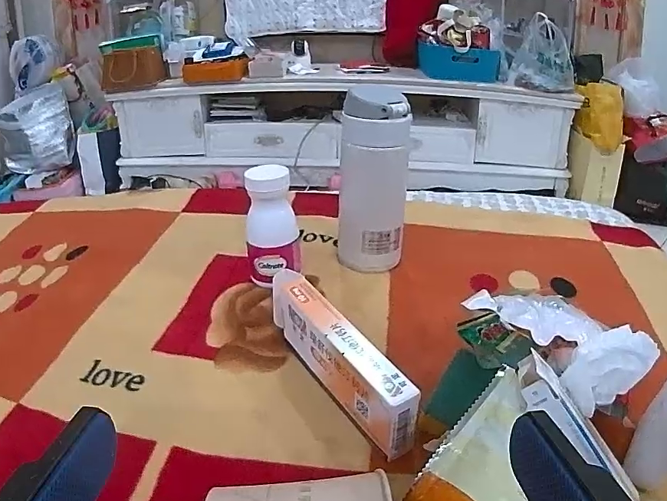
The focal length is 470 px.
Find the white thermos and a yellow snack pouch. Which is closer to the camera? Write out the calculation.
White thermos: pixel (371, 176), depth ≈ 42.0 cm
Yellow snack pouch: pixel (481, 490), depth ≈ 19.2 cm
Comparison: 19.2 < 42.0
Answer: yellow snack pouch
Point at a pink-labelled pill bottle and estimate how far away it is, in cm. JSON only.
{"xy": [271, 226], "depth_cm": 42.6}
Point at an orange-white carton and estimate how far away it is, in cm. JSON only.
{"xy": [342, 361], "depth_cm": 29.1}
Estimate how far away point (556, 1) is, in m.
1.503
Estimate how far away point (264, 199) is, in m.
0.412
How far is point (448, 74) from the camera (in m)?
1.639
